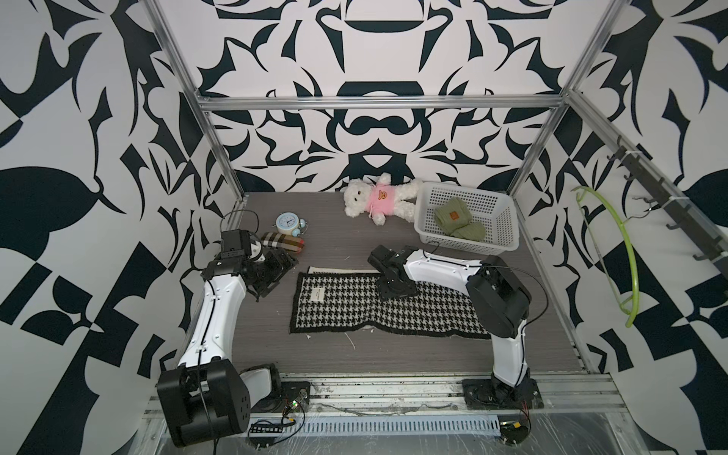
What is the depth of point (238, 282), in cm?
54.2
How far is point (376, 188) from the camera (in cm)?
112.2
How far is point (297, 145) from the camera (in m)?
1.083
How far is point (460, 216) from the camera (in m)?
1.045
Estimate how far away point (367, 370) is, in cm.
79.9
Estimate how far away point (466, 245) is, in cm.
99.2
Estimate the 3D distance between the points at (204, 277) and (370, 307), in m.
0.501
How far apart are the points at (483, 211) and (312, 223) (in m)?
0.672
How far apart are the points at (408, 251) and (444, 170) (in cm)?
59.9
